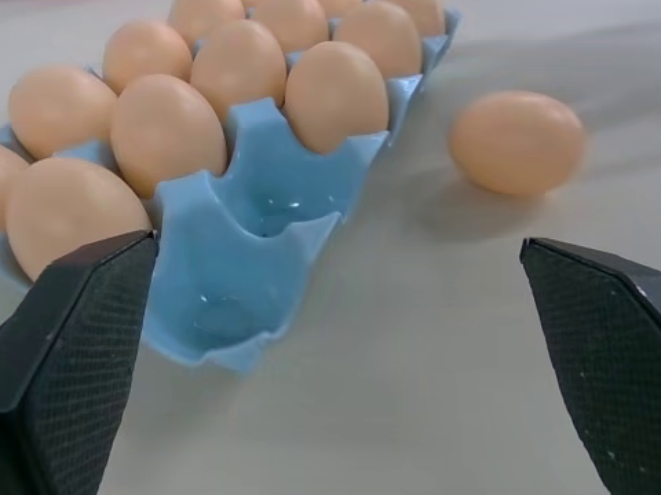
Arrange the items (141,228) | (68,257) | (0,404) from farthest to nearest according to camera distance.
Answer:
(141,228) → (68,257) → (0,404)

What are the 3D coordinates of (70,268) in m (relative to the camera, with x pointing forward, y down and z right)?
(0.073, 0.003, -0.036)

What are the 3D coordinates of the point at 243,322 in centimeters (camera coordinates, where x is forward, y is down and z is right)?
(17.4, 2.4, -2.8)

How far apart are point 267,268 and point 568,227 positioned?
0.118 metres

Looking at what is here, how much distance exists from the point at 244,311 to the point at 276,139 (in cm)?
6.4

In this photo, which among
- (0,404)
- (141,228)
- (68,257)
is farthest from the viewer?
(141,228)

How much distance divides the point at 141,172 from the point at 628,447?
0.510 ft

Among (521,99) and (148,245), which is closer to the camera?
(148,245)

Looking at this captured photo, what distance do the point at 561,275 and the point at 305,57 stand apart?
14.3 centimetres

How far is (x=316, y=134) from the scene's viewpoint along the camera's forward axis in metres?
0.198

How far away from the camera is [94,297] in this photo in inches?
2.79

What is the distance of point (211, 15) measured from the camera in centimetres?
24.1

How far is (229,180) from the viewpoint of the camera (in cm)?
18.5

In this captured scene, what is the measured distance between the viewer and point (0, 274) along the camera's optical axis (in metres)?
0.154

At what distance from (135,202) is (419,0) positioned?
17.0 cm

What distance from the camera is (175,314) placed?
0.538 feet

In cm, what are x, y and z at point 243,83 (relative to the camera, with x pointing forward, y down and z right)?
(20.4, -6.3, -3.4)

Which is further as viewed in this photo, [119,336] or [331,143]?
[331,143]

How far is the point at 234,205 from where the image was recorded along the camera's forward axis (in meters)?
0.183

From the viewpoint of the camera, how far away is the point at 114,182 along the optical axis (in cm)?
16.2

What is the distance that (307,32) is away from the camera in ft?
0.759

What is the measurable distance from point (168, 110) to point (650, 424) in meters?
0.160

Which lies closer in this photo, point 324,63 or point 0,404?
point 0,404
